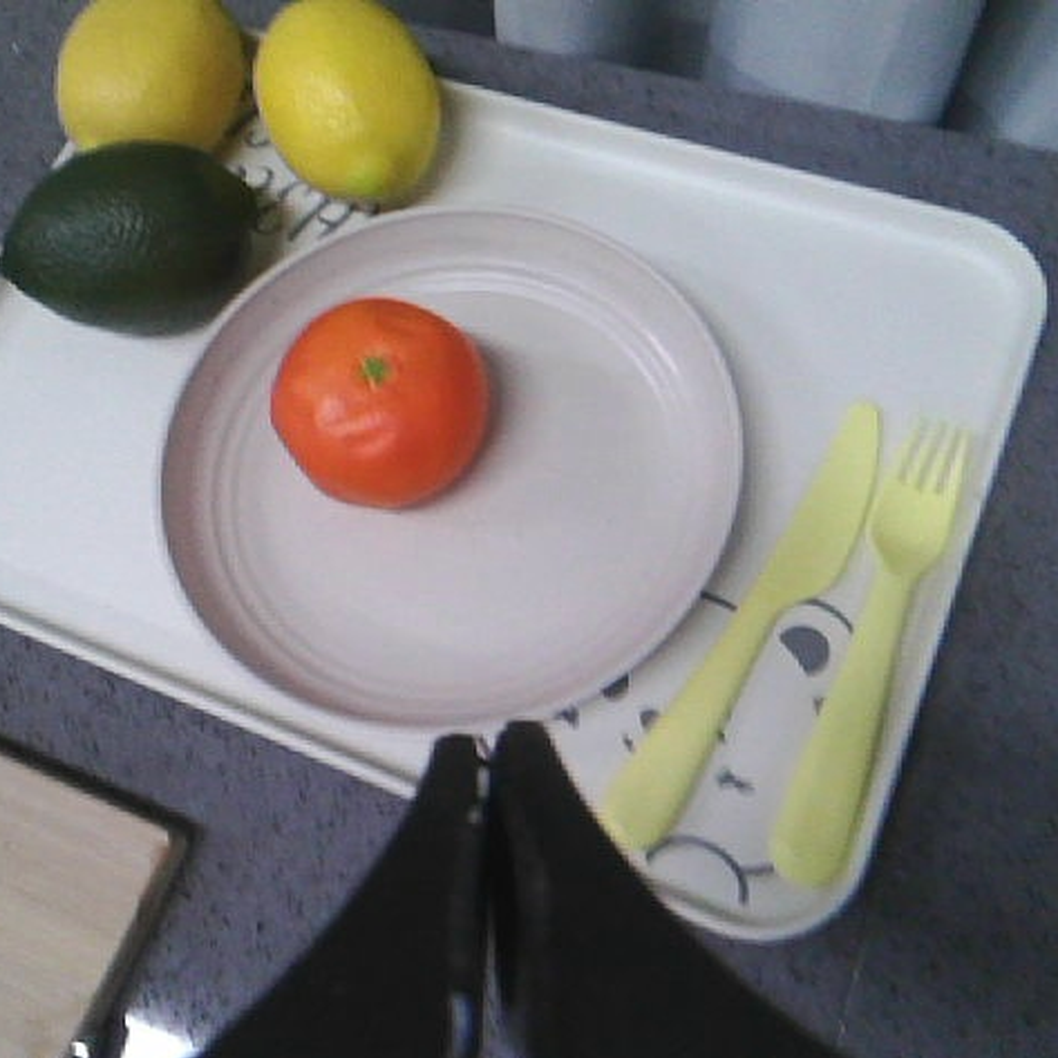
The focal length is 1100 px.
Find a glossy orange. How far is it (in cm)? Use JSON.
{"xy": [383, 385], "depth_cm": 34.1}
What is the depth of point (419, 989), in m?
0.07
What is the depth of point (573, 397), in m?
0.40
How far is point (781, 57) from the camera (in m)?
0.43
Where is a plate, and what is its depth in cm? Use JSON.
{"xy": [493, 602], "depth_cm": 37.3}
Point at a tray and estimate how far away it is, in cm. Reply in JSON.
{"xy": [1, 490], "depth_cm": 40.8}
